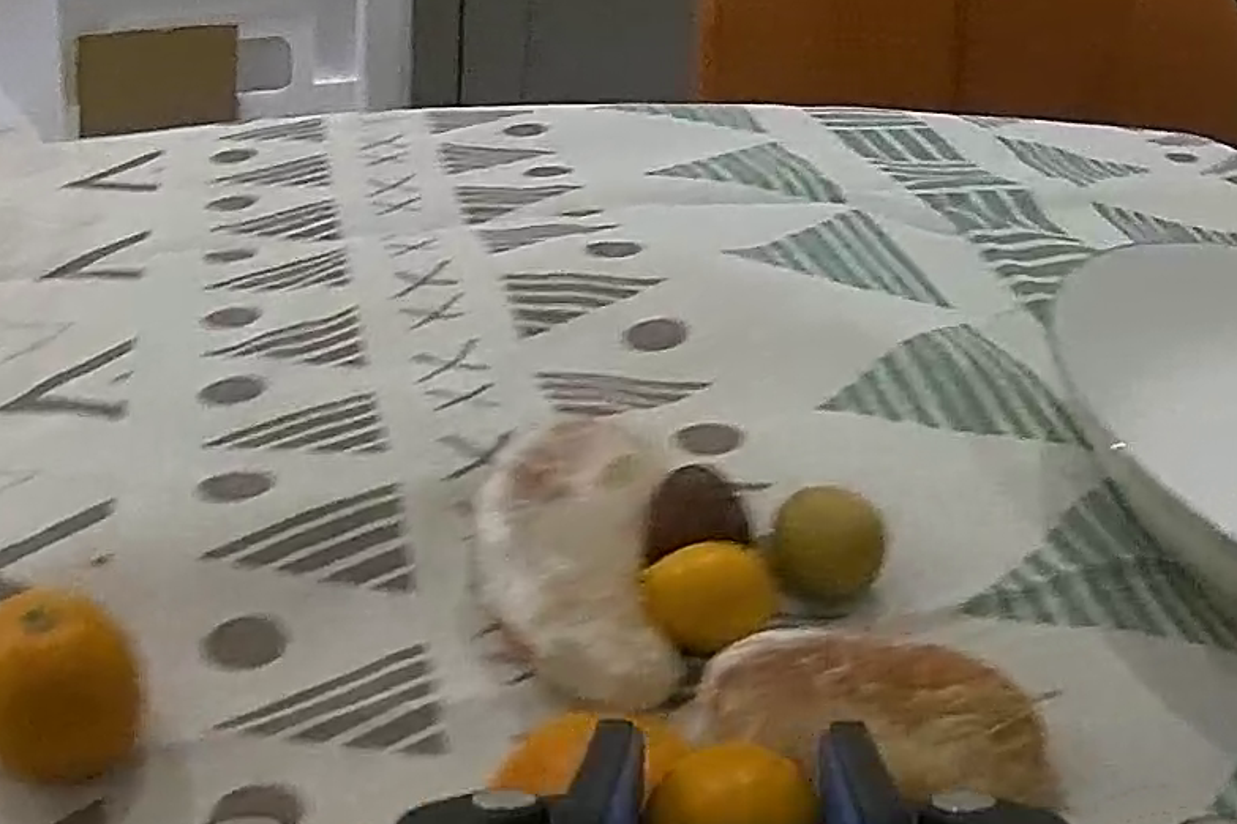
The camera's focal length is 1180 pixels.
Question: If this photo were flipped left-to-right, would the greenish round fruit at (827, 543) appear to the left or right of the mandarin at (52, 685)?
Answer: left

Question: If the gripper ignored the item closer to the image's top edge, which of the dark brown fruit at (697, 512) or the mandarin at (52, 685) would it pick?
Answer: the mandarin

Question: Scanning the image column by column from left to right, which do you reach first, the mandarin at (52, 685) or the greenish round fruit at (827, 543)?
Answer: the mandarin

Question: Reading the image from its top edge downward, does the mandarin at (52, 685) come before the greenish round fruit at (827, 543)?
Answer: no

